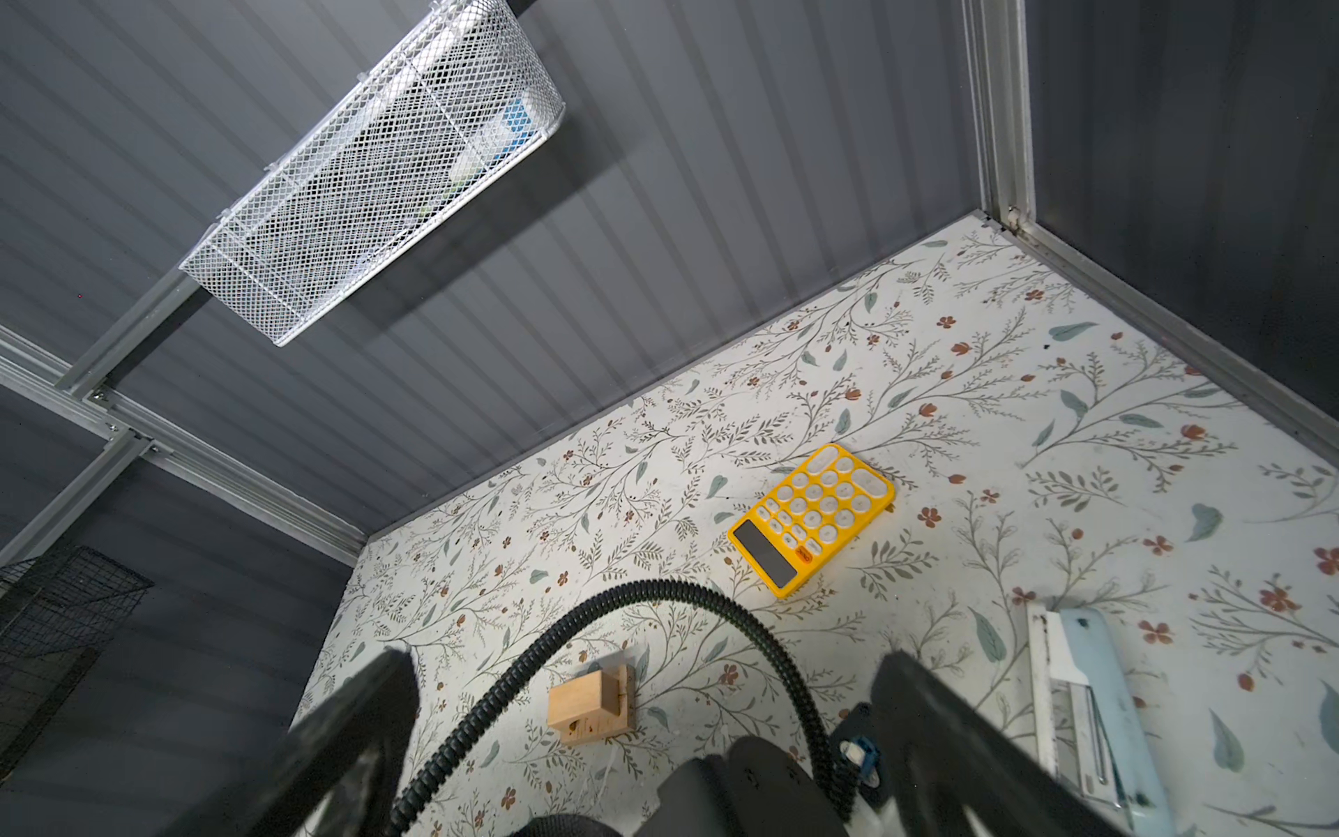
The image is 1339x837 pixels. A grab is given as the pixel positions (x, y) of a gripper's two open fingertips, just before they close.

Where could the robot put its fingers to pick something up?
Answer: [[596, 665], [598, 761]]

